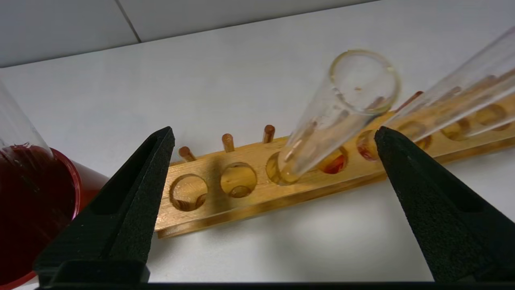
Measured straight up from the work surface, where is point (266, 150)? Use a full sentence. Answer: Measured up from the work surface, point (266, 150) is at 0.091m.
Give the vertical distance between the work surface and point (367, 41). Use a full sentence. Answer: Relative to the work surface, the height of point (367, 41) is 0.000m.
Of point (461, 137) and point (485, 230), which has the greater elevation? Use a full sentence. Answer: Of point (461, 137) and point (485, 230), point (485, 230) is higher.
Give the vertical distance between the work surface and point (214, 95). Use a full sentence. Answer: Point (214, 95) is 0.000m above the work surface.
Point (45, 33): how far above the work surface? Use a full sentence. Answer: Point (45, 33) is 0.032m above the work surface.
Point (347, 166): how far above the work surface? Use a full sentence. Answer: Point (347, 166) is 0.088m above the work surface.
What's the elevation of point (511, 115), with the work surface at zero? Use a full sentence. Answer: Point (511, 115) is 0.085m above the work surface.
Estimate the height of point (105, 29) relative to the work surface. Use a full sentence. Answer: Point (105, 29) is 0.025m above the work surface.
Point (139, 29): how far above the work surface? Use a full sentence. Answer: Point (139, 29) is 0.017m above the work surface.
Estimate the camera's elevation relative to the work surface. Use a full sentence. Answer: The lens's height over the work surface is 0.244m.
